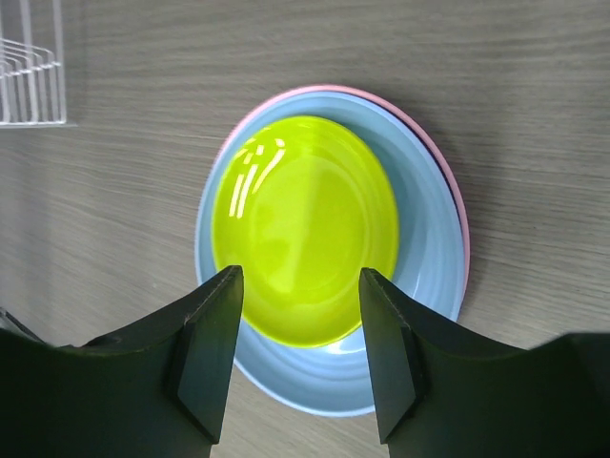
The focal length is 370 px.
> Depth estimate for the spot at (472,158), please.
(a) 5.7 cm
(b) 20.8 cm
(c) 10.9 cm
(b)
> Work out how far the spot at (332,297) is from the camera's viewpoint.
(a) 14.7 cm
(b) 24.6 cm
(b)
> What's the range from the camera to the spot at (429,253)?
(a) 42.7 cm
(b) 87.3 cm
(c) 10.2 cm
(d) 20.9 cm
(d)
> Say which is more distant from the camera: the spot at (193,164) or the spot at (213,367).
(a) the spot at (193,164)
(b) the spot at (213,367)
(a)
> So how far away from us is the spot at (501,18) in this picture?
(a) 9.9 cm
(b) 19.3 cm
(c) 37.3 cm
(b)
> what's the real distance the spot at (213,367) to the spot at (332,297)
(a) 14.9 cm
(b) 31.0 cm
(a)
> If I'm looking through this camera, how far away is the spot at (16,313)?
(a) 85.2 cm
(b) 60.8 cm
(b)
